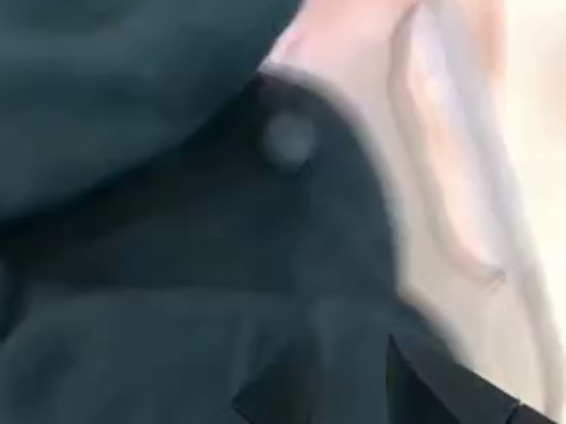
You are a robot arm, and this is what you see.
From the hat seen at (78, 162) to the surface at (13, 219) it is 27 millimeters.
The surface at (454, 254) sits 246 millimeters from the camera.
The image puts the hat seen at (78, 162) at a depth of 189 millimeters.
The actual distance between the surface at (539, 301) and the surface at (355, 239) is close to 92 millimeters.
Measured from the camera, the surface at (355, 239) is 215 millimeters away.
